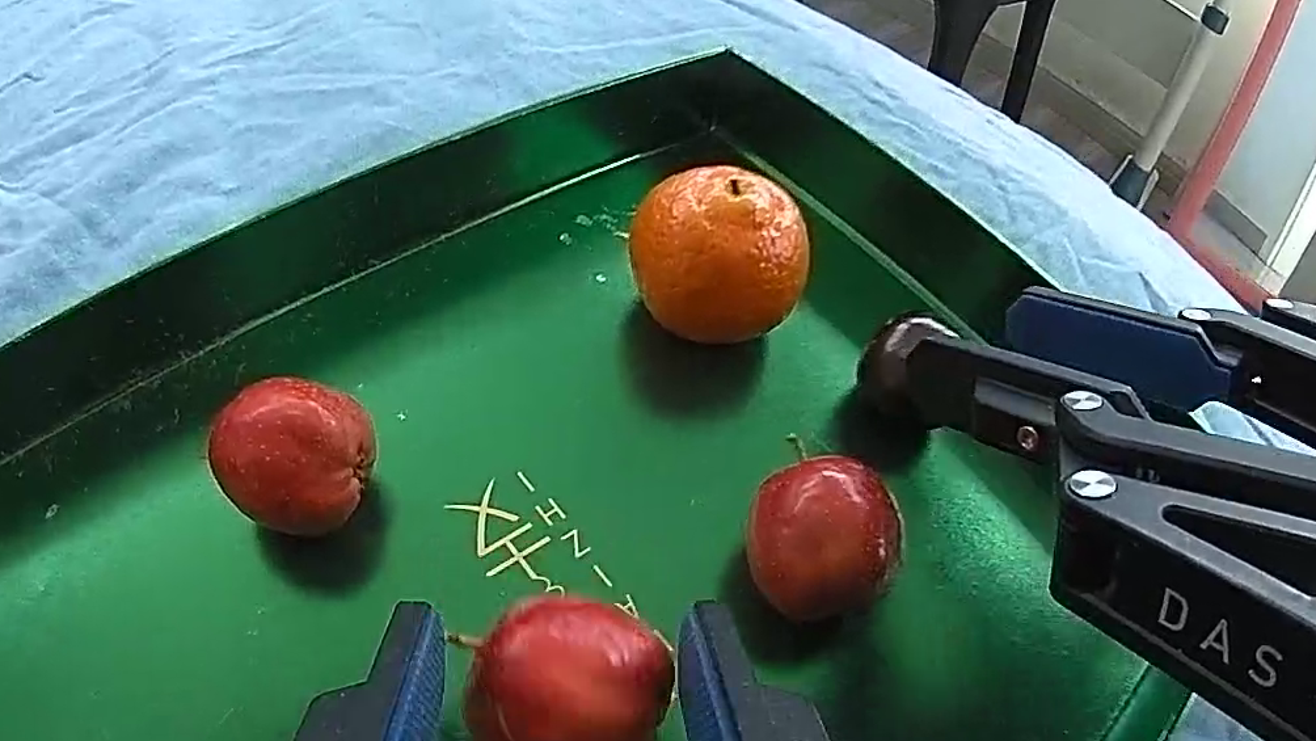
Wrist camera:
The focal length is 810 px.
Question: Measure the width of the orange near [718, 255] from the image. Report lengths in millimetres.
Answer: 45 mm.

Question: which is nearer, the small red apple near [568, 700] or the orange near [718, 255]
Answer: The small red apple.

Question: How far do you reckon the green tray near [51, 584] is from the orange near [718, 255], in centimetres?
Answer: 17.2 cm.

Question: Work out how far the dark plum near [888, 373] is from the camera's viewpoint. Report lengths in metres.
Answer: 0.183 m.

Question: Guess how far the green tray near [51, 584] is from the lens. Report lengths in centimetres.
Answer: 15.6 cm.

